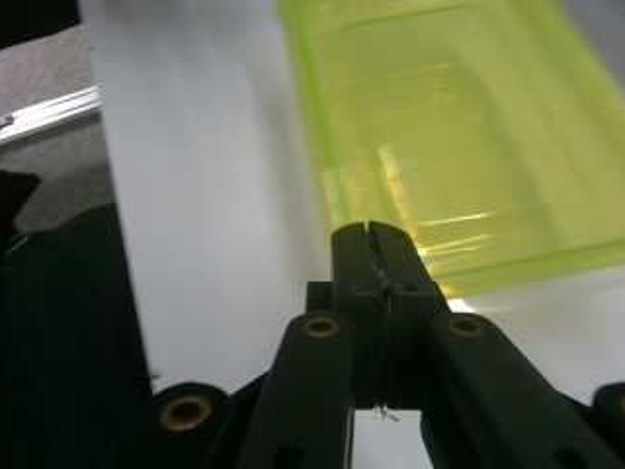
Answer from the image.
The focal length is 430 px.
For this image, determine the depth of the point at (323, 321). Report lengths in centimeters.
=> Depth: 7.4 cm.
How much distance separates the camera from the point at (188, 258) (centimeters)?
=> I'd say 18.5 cm.
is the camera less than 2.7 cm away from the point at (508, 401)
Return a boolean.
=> false
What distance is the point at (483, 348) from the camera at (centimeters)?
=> It's roughly 6.6 cm from the lens.
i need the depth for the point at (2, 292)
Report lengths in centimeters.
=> Approximately 29.8 cm.
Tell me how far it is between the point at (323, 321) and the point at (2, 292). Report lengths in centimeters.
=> It's about 31.1 cm.
